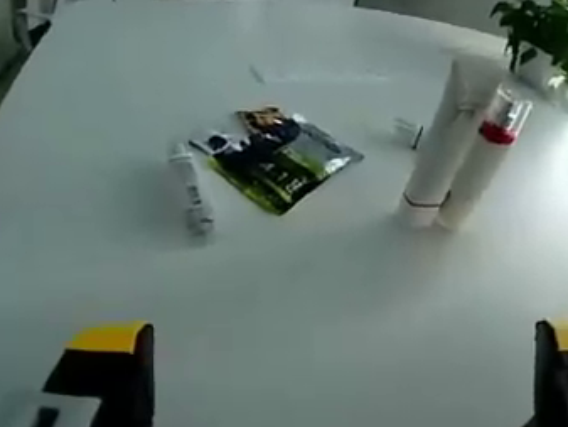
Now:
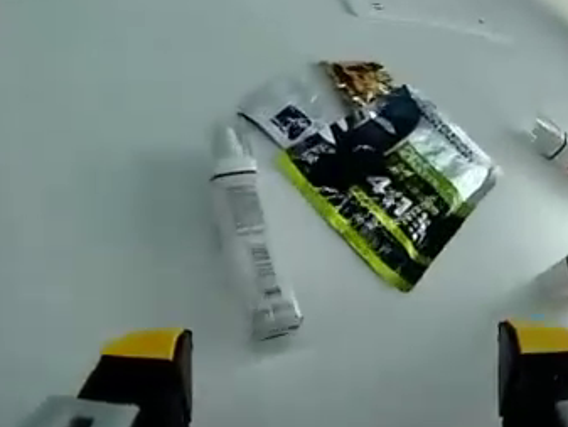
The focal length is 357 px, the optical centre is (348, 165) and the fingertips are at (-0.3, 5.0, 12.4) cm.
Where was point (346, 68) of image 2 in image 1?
[253, 112]
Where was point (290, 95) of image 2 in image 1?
[215, 129]
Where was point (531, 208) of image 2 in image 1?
[388, 175]
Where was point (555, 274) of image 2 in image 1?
[399, 204]
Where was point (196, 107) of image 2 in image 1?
[155, 135]
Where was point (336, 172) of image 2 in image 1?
[241, 164]
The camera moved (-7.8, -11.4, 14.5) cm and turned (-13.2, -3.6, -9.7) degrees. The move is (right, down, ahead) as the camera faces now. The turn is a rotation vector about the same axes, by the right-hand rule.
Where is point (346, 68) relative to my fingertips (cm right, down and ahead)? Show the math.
Same point in image 1: (253, 112)
Lens distortion: small
With the camera's turn undone = (253, 112) rotated by (13.2, 3.6, 9.7) degrees = (289, 10)
Disparity in y = 10 - 68 = -58 px
Pixels from centre = 10 - 165 = -155 px
Depth = (focal length · move down - pixels from centre · move ahead) / disparity = (357 · (-11.4) - (-155) · 14.5) / (-58) = (-4069.8 - (-2247.5)) / (-58) = -1822.3 / (-58) = 31.4 cm
Right of the camera ≈ -0.2 cm
Down from the camera ≈ -8.8 cm
Offset = (right, down, depth) - fingertips = (-0.2, -8.8, 31.4) - (-0.3, 5.0, 12.4) = (0.1, -13.8, 19.0) cm
Would closing now pinch that exact spot? no
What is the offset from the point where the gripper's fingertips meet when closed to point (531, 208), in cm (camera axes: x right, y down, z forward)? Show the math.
Same point in image 1: (388, 175)
Lens distortion: too large to triangulate
Estimated depth ≈ 28.3 cm
Right of the camera ≈ 16.1 cm
Down from the camera ≈ 3.8 cm
Offset = (right, down, depth) - fingertips = (16.1, 3.8, 28.3) - (-0.3, 5.0, 12.4) = (16.4, -1.2, 15.9) cm
Would closing now pinch that exact spot? no
